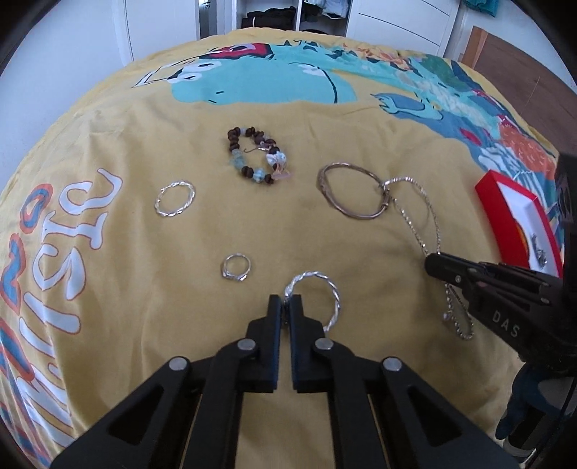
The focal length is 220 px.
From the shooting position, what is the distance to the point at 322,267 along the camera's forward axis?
151 millimetres

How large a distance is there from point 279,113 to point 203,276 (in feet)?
0.665

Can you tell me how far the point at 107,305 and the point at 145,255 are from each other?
0.160 feet

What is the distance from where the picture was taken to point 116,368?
9.5 cm

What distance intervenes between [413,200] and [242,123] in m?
0.197

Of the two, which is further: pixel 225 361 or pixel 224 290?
pixel 224 290

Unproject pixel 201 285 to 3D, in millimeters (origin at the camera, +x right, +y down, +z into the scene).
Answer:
(-55, 28, 137)

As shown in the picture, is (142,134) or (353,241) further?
(142,134)

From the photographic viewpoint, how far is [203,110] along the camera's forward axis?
23.3 cm

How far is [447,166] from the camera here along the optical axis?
21.9 centimetres

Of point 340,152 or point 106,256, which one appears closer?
point 106,256

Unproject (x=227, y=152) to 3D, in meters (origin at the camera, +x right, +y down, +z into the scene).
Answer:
(-0.056, -0.087, 0.195)

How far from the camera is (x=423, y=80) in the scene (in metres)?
0.445

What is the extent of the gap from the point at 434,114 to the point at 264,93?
1.069 feet

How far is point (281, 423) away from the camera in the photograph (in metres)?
0.097

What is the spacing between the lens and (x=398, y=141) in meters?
0.231

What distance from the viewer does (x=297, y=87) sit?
0.283 m
